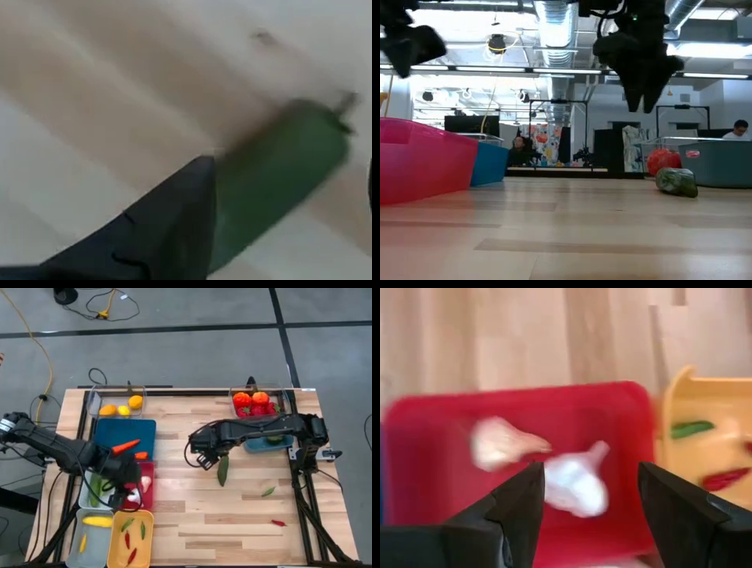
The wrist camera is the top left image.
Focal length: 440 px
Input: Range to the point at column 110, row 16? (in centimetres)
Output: 21.5 centimetres
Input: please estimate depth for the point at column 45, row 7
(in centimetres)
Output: 21.5 centimetres
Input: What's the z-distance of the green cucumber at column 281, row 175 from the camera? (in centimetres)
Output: 20.4 centimetres
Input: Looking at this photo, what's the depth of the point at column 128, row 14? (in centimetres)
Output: 21.5 centimetres
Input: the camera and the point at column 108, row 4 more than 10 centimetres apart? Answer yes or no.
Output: yes
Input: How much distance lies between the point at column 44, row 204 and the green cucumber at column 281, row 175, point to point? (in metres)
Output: 0.122 metres
